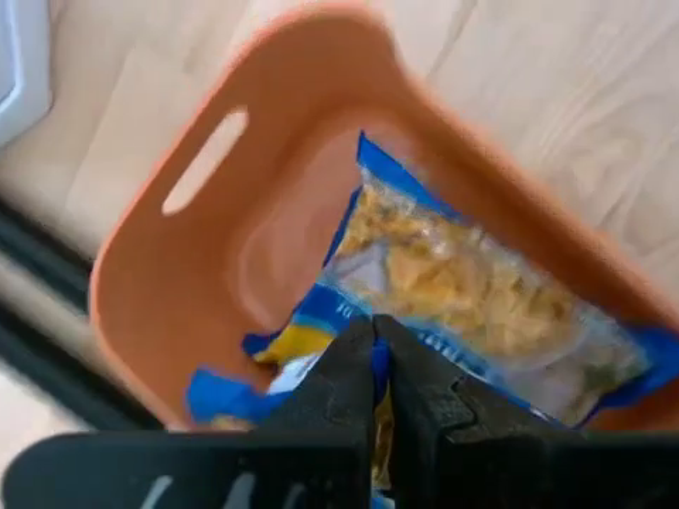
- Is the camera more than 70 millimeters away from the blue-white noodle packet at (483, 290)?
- yep
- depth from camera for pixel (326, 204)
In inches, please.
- about 8 inches
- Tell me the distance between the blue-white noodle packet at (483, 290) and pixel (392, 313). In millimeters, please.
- about 34 millimeters
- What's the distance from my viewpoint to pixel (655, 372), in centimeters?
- about 17 centimeters
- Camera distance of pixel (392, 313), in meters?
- about 0.17 meters
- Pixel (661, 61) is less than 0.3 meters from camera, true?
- yep
